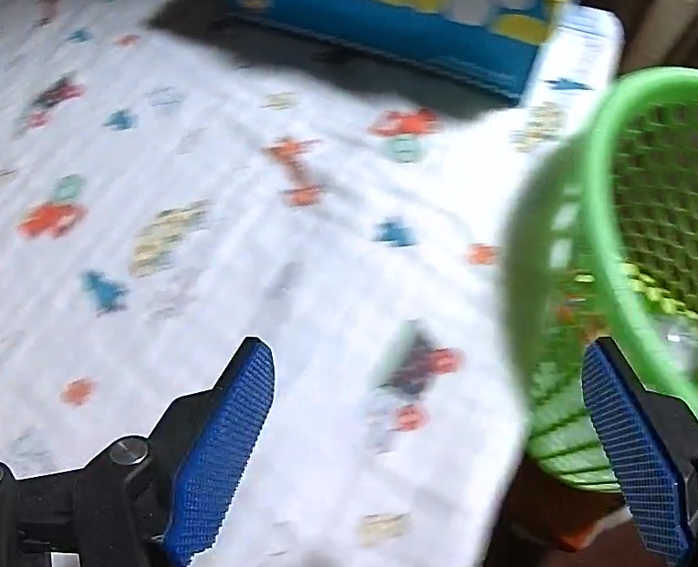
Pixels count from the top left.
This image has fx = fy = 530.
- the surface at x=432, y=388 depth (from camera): 224 mm.
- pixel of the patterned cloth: x=166, y=183
